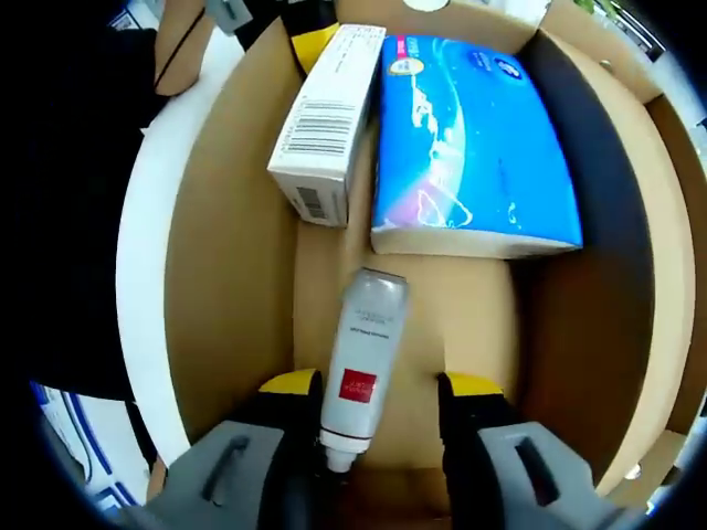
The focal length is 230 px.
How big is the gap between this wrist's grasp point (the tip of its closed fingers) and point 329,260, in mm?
70

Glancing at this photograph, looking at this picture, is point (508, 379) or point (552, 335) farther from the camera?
point (508, 379)

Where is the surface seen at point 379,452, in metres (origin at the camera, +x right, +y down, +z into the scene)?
(0.006, 0.122, 0.119)

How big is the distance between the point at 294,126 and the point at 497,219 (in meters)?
0.084

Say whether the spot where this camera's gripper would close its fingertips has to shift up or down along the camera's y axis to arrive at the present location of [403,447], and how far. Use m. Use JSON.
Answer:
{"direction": "down", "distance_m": 0.062}

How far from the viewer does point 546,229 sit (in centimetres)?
7.5

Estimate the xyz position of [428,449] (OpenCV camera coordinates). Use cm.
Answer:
(3.9, 12.2, 11.8)

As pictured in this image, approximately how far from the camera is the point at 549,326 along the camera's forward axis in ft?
0.343

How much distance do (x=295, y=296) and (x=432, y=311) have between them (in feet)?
0.263

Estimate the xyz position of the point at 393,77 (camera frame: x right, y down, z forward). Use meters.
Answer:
(0.011, -0.091, 0.083)

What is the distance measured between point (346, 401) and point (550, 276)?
130mm

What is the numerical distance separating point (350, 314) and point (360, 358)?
0.065 ft

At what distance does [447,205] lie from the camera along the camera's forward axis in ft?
0.249

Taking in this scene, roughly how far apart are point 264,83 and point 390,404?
0.601 feet

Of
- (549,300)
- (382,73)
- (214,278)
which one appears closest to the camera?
(214,278)

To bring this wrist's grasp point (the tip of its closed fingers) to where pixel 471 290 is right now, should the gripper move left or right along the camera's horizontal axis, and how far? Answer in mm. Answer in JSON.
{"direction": "right", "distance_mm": 48}

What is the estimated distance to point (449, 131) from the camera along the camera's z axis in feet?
0.257

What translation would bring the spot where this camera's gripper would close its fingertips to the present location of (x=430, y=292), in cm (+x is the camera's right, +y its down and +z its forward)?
(2.3, -4.2, 0.2)

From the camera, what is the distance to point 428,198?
0.252ft

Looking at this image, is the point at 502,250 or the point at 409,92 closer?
the point at 409,92

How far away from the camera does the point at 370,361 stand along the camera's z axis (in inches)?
3.69

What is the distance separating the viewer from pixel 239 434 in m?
0.049

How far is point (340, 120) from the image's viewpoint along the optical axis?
72 mm

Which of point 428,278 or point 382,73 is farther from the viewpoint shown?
point 428,278

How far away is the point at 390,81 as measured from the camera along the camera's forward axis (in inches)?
3.25

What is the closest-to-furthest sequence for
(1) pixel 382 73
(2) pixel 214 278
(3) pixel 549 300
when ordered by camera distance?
(2) pixel 214 278 < (1) pixel 382 73 < (3) pixel 549 300

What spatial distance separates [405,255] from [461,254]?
3.2cm
